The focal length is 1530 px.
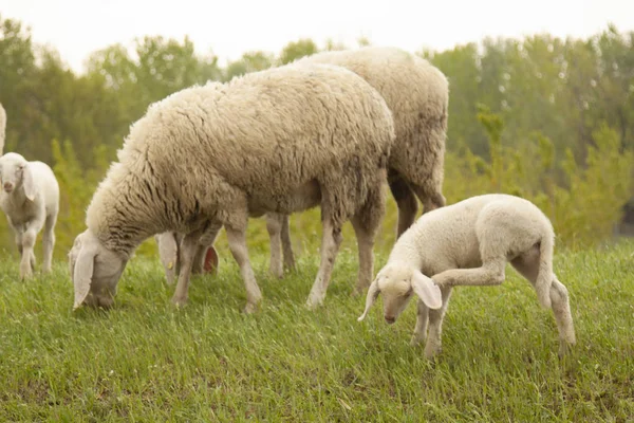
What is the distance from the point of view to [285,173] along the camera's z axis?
12.2 m

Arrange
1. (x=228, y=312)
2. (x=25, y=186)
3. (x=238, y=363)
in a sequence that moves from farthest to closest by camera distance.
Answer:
(x=25, y=186)
(x=228, y=312)
(x=238, y=363)

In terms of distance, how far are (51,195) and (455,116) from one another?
45542mm

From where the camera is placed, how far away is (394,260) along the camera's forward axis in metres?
8.87

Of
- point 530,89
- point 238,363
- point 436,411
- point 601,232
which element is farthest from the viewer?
point 530,89

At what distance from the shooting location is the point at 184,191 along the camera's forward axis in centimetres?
1201

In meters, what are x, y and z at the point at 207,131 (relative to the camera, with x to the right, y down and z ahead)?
(-0.86, -0.63, 11.98)

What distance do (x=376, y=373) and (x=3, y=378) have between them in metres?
2.66

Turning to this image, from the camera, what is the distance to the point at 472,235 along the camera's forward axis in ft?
28.7

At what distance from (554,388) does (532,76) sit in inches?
1799

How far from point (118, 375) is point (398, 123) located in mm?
4634

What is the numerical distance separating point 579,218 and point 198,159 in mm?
16621

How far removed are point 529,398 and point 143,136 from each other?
526 centimetres

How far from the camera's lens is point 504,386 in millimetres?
8266

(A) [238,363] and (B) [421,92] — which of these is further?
(B) [421,92]

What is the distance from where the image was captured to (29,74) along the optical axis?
41.8 m

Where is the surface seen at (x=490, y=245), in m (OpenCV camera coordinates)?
(0.95, 0.19, 8.39)

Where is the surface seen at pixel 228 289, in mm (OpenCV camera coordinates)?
(-781, 688, 13531)

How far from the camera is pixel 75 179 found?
34.6 meters

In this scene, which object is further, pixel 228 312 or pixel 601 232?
pixel 601 232

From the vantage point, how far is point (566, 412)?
7816mm

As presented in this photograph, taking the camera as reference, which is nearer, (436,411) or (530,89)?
(436,411)

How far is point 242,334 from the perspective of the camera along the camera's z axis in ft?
33.8
